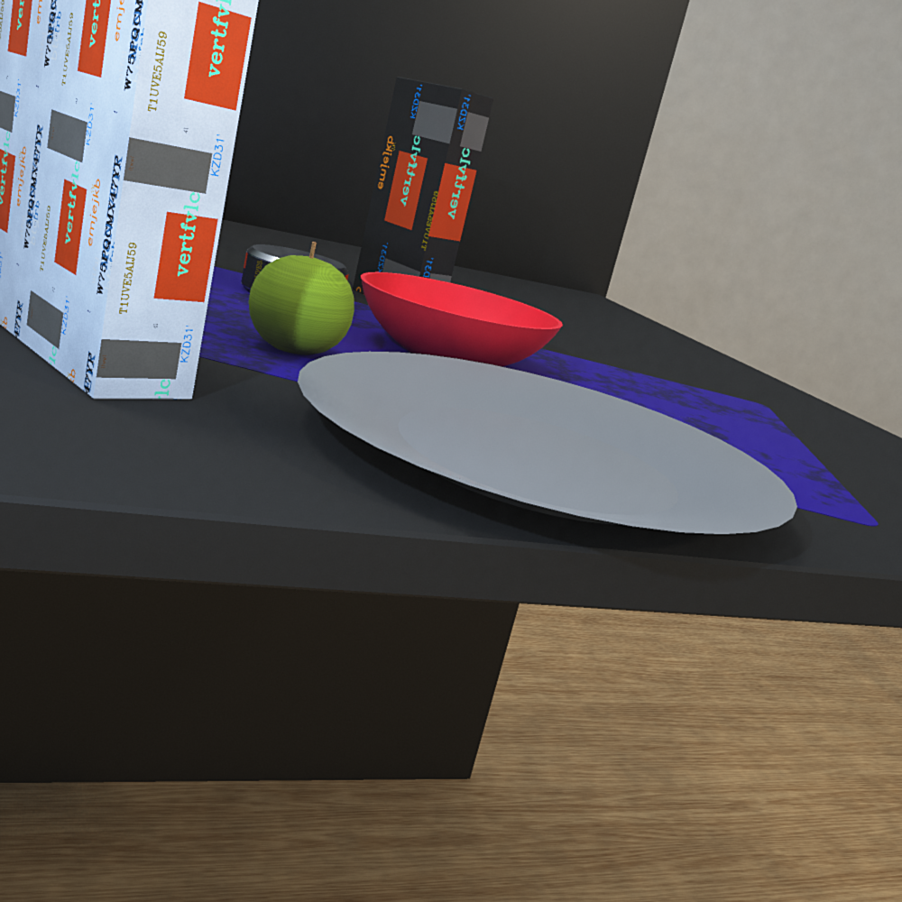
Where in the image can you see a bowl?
(453,328)

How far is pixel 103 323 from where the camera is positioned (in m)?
0.462

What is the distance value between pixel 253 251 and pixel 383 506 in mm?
441

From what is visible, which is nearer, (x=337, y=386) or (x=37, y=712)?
(x=337, y=386)

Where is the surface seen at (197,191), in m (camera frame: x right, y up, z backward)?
(-0.118, 0.121, -0.469)

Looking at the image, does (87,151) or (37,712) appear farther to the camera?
(37,712)

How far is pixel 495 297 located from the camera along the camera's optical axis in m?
0.822

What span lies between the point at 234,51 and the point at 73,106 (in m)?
0.086

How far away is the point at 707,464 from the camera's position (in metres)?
0.580

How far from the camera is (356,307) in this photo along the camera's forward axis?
87.2 centimetres

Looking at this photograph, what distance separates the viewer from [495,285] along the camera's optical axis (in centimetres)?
124.9

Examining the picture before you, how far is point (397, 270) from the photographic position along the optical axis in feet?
2.973

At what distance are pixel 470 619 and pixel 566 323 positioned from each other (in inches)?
24.58

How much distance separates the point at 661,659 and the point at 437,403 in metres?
1.808

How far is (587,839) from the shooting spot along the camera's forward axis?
1.589 m

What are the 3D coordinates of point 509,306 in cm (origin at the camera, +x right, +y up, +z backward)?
(4.7, 11.7, -81.6)

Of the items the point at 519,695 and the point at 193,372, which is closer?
the point at 193,372

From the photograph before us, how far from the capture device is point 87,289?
1.552 feet
